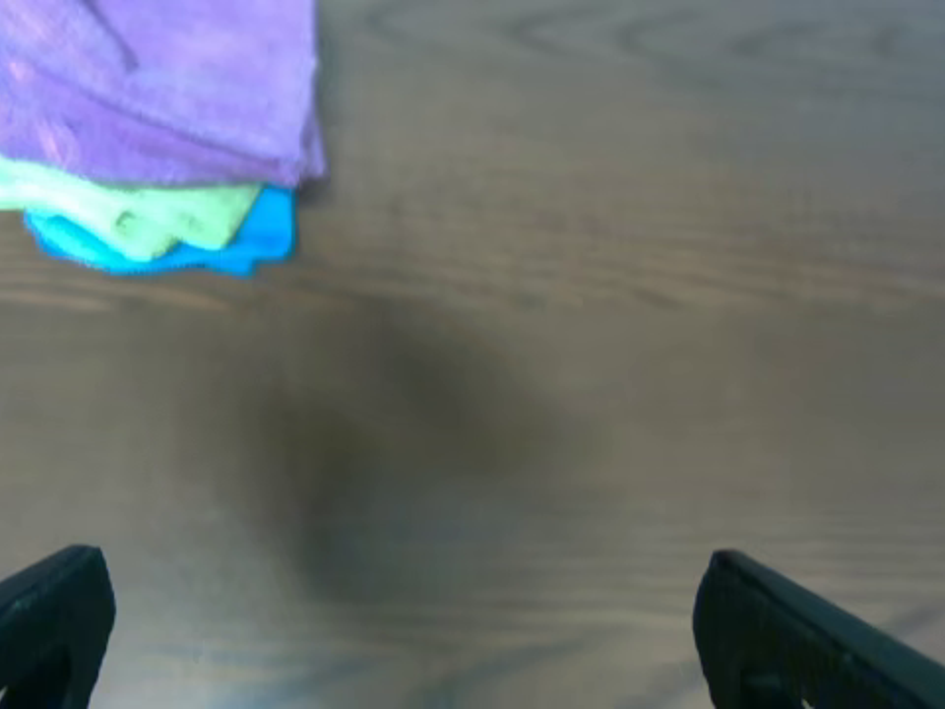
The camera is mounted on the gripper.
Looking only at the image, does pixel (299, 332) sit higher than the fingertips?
yes
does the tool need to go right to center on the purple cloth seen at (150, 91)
no
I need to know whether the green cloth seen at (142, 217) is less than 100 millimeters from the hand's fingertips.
no
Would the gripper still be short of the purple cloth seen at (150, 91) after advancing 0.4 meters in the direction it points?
no
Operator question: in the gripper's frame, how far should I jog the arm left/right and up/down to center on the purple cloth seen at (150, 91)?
left: 110 millimeters, up: 53 millimeters
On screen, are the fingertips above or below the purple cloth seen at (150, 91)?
below
